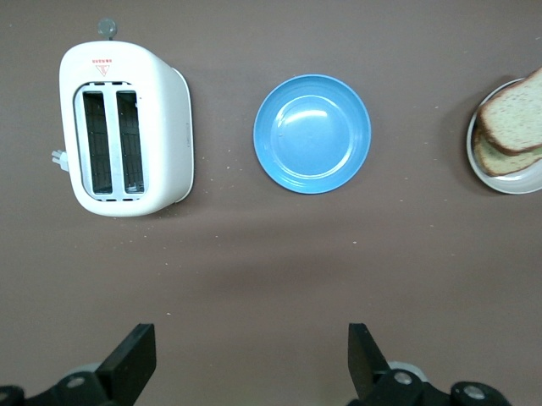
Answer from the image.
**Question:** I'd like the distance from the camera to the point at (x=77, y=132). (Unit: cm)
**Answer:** I'd estimate 41.1cm.

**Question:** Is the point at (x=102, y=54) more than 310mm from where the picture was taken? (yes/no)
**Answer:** Yes

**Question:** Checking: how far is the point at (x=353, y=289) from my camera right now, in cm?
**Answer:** 62.8cm.

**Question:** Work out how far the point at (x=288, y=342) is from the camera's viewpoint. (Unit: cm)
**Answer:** 64.3cm.

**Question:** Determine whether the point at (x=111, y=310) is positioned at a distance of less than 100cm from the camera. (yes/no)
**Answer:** Yes

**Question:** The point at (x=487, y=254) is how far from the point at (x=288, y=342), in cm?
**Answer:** It comes to 41.9cm.

